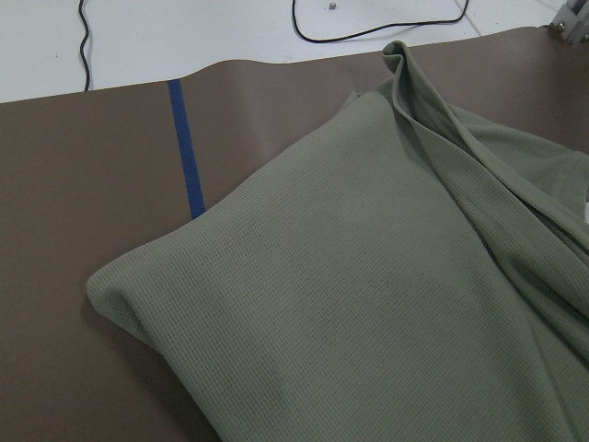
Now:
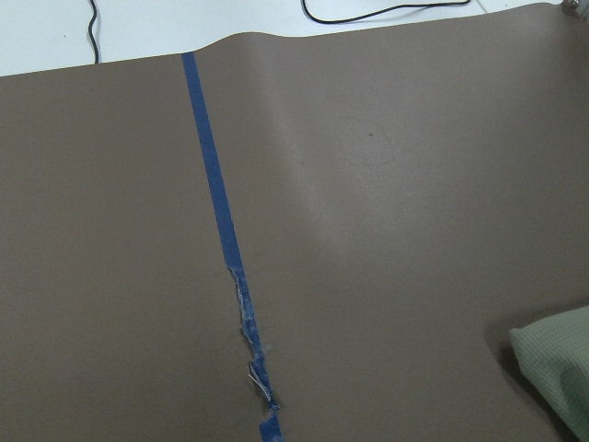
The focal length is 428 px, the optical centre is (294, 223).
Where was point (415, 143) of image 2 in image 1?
[396, 171]
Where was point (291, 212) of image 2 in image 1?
[271, 242]
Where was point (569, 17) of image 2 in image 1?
[554, 42]
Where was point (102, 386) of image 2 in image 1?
[81, 419]
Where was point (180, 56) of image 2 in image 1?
[167, 83]
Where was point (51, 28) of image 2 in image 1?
[44, 48]
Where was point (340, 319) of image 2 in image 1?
[316, 352]
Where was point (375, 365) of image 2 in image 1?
[351, 398]
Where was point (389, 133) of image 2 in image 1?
[371, 162]
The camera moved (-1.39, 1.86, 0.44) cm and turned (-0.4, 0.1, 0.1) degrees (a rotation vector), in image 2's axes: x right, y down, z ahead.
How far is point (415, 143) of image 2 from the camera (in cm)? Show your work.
Same point in image 1: (396, 171)
Lens distortion: small
With the camera's turn undone = (396, 171) rotated by (0.4, -0.1, -0.1) degrees = (395, 168)
Shift in y = 168 − 143 = 25 px
Pixels from centre = 168 − 223 = -55 px
Depth = (focal length × move down − pixels from centre × move ahead) / shift = (428 × 1.86 − (-55) × 0.44) / 25 = (796.08 − (-24.2)) / 25 = 820.28 / 25 = 32.8 cm
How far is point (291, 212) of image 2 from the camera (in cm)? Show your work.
Same point in image 1: (271, 242)
Lens distortion: small
With the camera's turn undone = (271, 242) rotated by (0.4, -0.1, -0.1) degrees = (270, 239)
Shift in y = 239 − 212 = 27 px
Pixels from centre = 239 − 223 = 16 px
Depth = (focal length × move down − pixels from centre × move ahead) / shift = (428 × 1.86 − 16 × 0.44) / 27 = (796.08 − 7.04) / 27 = 789.04 / 27 = 29.2 cm
